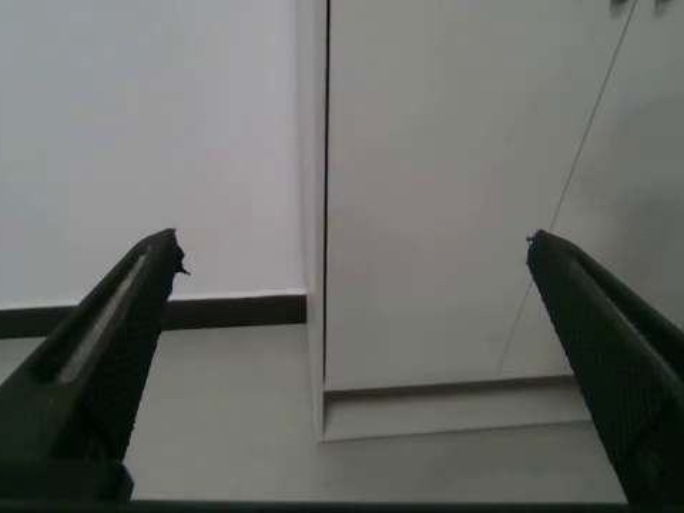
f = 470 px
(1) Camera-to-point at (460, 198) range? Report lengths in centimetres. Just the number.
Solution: 36.2
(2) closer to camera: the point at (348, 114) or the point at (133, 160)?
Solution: point at (348, 114)
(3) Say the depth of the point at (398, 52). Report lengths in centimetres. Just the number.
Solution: 28.9
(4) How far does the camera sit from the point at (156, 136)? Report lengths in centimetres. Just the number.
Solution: 49.6
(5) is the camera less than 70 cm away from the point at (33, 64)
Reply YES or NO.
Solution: YES
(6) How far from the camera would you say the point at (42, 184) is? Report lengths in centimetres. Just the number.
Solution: 50.6
